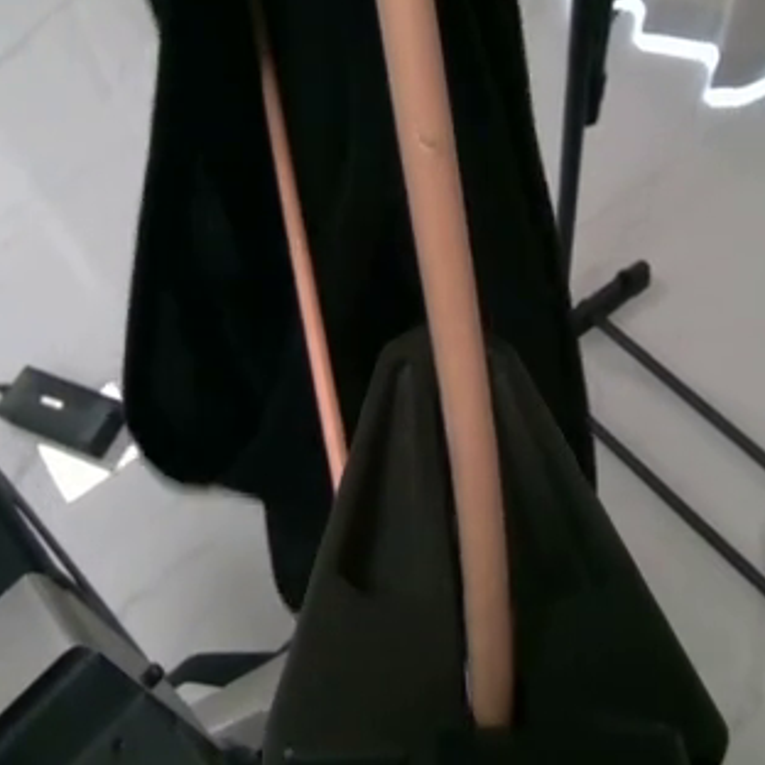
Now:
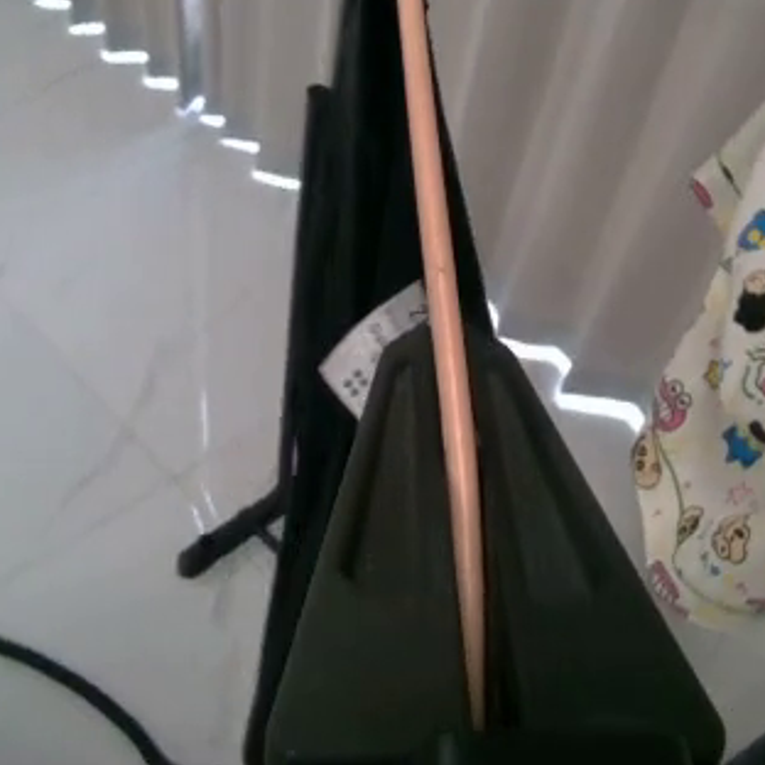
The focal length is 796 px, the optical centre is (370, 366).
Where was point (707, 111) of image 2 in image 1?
out of view
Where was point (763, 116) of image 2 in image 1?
out of view
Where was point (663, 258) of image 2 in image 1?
out of view
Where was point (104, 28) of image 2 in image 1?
out of view
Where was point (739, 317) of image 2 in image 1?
out of view
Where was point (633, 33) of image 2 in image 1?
out of view
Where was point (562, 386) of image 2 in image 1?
out of view
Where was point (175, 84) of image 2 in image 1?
out of view
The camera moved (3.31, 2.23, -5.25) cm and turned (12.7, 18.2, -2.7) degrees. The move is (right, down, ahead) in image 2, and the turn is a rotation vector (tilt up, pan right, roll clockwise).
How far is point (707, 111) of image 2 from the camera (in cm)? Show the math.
In image 1: out of view, so can't triangulate
Estimated depth ~ 120.8 cm
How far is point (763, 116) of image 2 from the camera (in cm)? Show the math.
In image 1: out of view, so can't triangulate
Estimated depth ~ 70.4 cm
